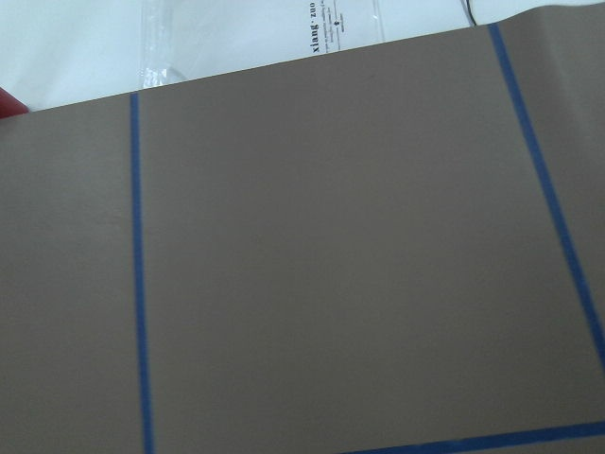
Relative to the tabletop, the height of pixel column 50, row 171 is 0 mm.
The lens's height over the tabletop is 410 mm.
